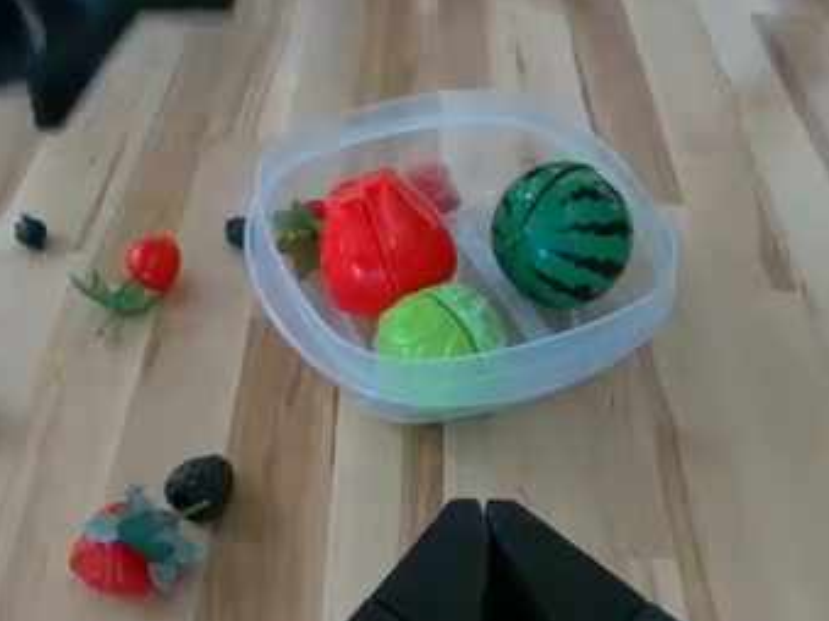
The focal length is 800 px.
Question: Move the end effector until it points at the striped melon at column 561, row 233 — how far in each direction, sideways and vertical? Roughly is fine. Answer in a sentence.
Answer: For a straight-on approach to the striped melon at column 561, row 233, shift the end effector 4 cm right and 1 cm up.

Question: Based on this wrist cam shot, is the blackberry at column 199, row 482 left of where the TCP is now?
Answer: yes

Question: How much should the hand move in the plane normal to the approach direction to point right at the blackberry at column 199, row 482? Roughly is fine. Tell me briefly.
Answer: It's 9 cm left and 7 cm down.

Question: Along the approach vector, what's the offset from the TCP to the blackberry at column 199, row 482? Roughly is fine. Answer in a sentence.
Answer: Moving straight along its axis, the tool tip reaches the level of the blackberry at column 199, row 482 after 17 cm.

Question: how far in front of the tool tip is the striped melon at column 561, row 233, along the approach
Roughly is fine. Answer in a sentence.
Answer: Looking down the gripper's axis, the fingertips are behind the striped melon at column 561, row 233 by 23 cm.

